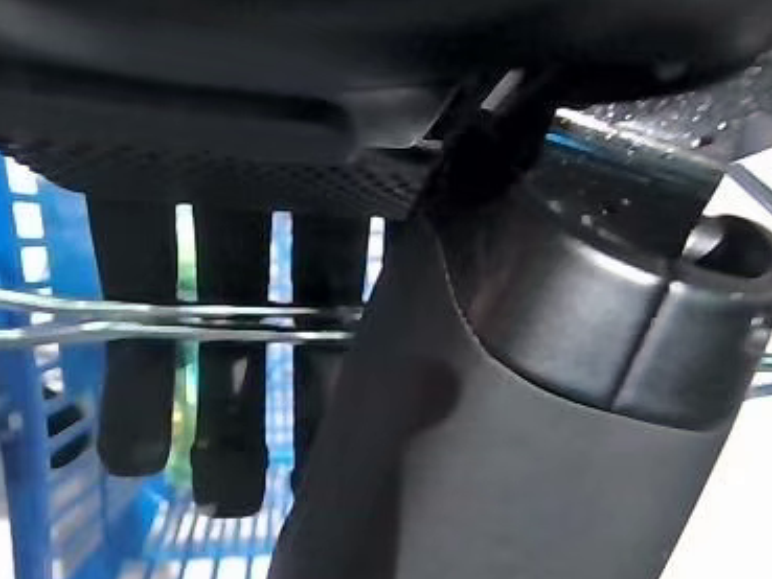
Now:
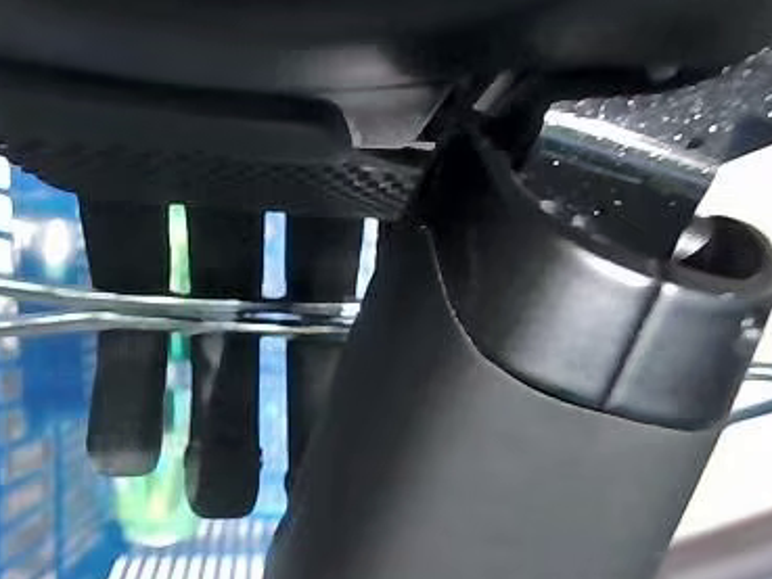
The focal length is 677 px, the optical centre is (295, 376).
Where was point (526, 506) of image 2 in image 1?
moved
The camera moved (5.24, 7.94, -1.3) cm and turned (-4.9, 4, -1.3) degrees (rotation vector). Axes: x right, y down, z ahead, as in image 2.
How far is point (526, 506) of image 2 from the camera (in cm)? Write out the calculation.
Match in image 1: it moved, so can't triangulate
Depth ≈ 7.4 cm
